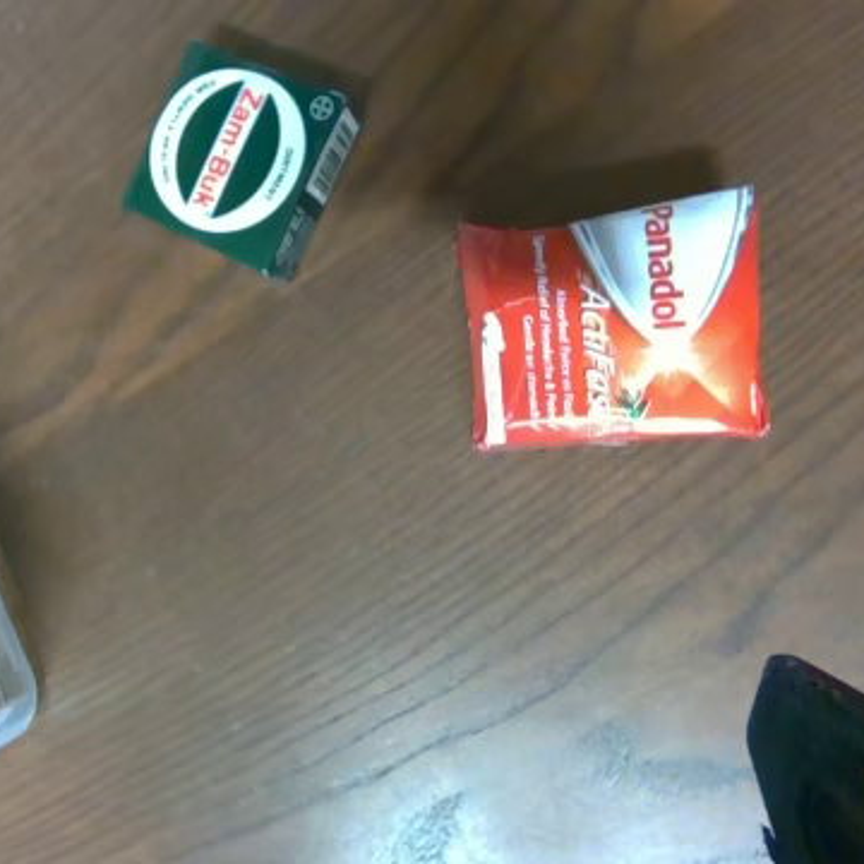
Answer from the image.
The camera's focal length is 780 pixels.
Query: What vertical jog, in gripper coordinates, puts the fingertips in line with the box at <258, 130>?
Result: 0.054m up.
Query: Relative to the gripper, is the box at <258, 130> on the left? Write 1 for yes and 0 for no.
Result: 1
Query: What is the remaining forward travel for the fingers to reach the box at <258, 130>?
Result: 0.203m forward.
